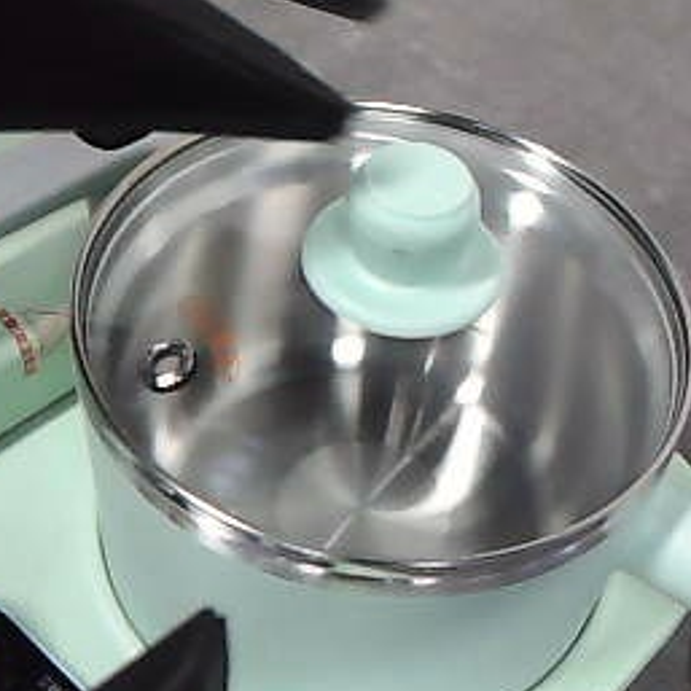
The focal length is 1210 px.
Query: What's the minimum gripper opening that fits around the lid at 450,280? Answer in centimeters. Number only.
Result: 15.2
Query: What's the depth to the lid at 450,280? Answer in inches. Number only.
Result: 11.1
